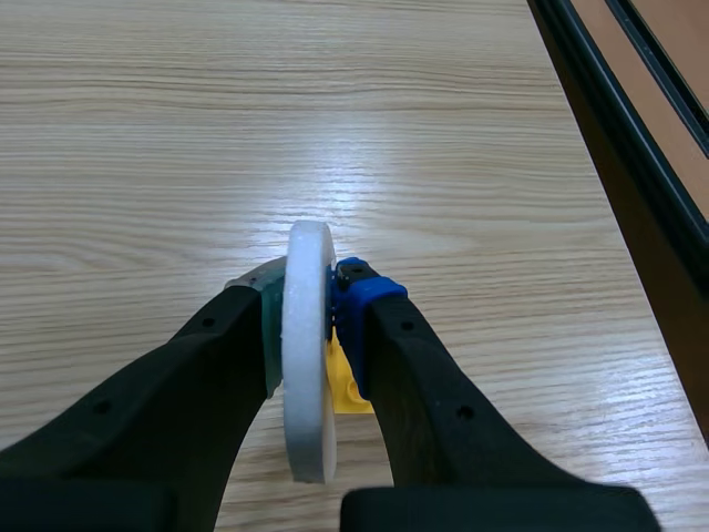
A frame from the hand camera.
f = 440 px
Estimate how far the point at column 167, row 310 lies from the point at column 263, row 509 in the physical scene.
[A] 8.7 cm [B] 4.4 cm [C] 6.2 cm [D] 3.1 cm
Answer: [A] 8.7 cm
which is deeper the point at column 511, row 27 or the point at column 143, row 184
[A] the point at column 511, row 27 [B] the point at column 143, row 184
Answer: [A] the point at column 511, row 27
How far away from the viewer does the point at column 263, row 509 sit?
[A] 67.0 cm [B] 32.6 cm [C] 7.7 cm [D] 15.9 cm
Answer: [D] 15.9 cm
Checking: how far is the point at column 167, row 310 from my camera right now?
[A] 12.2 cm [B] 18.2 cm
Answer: [B] 18.2 cm
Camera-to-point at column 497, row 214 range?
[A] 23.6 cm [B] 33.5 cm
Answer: [A] 23.6 cm
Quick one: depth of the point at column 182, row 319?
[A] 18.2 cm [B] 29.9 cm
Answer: [A] 18.2 cm
